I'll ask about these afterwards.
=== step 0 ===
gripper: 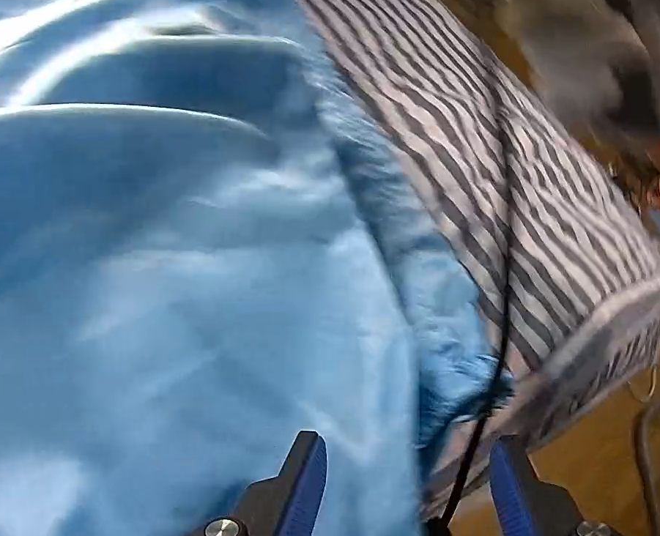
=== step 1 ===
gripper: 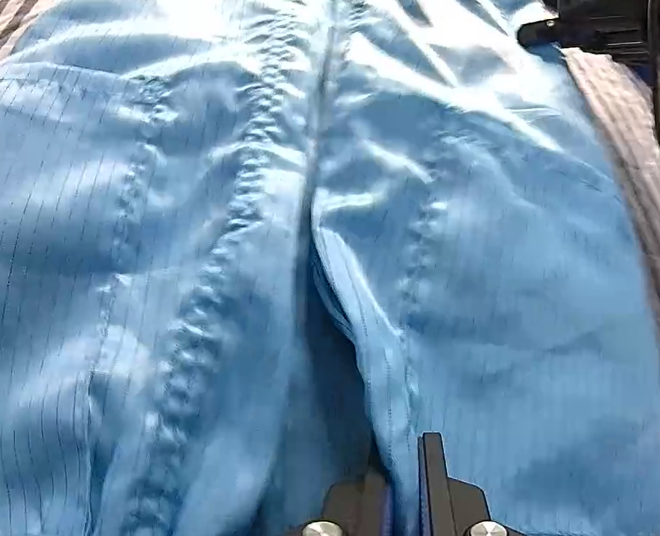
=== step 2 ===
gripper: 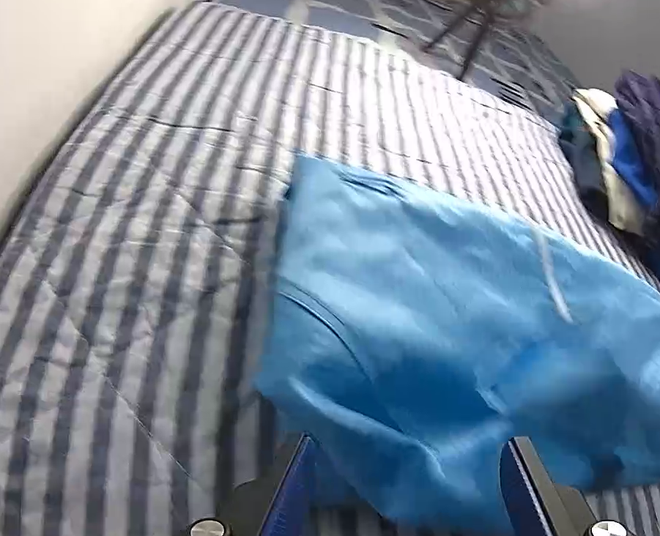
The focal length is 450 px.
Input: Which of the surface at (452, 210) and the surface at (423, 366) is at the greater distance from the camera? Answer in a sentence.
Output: Of the surface at (452, 210) and the surface at (423, 366), the one with the larger depth is the surface at (452, 210).
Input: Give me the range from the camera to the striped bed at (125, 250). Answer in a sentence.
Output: The range from the camera to the striped bed at (125, 250) is 271 millimetres.
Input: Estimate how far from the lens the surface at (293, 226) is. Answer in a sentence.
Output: The surface at (293, 226) has a depth from the camera of 288 millimetres.
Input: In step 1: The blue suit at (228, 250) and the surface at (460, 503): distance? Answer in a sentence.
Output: Measured in 3D, the distance from the blue suit at (228, 250) to the surface at (460, 503) is 95 millimetres.
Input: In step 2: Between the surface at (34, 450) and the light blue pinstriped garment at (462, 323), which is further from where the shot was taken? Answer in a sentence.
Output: Checking the light blue pinstriped garment at (462, 323) against the surface at (34, 450), the farther from the camera turns out to be the light blue pinstriped garment at (462, 323).
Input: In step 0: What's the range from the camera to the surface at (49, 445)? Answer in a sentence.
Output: The distance from the camera to the surface at (49, 445) is 125 millimetres.
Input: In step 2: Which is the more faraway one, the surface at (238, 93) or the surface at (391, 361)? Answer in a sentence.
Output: Looking at the surface at (238, 93) and the surface at (391, 361), the one further back is the surface at (238, 93).
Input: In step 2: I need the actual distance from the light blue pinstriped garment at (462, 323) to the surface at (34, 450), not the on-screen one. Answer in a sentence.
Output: As the crow flies, the light blue pinstriped garment at (462, 323) to the surface at (34, 450) is 252 millimetres.
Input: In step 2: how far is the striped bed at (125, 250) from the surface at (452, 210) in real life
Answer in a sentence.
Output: Measured in 3D, the distance from the surface at (452, 210) to the striped bed at (125, 250) is 225 millimetres.
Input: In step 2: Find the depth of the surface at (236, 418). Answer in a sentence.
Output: The distance between the lens and the surface at (236, 418) is 227 millimetres.
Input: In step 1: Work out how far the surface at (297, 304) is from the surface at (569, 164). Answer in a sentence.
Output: The direct distance between the surface at (297, 304) and the surface at (569, 164) works out to 155 millimetres.
